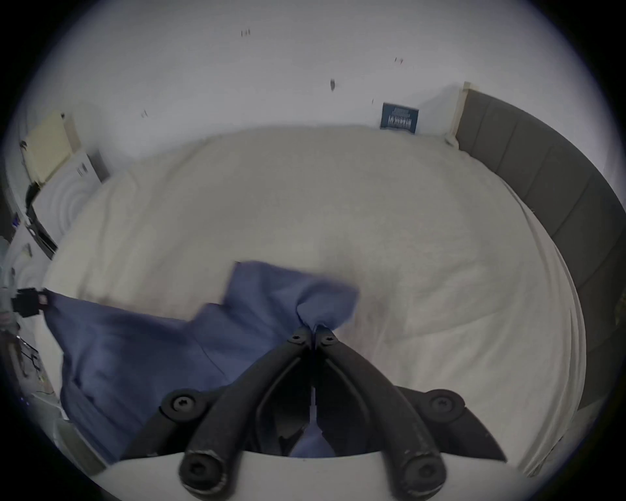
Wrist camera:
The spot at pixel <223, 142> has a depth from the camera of 22.2 inches.
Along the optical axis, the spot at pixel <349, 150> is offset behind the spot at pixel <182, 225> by 6.4 inches.
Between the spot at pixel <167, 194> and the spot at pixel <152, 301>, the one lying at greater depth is the spot at pixel <167, 194>.
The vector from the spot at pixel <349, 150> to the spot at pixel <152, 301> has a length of 21.2 inches.
